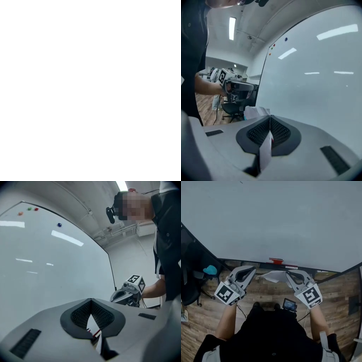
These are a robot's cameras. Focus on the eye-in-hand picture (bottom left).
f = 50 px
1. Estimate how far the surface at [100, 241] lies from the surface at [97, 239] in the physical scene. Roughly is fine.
~0.2 metres
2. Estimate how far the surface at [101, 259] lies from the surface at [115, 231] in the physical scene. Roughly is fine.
~2.0 metres
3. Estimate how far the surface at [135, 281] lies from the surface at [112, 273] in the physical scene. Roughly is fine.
~0.6 metres
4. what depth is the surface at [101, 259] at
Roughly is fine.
~0.6 metres
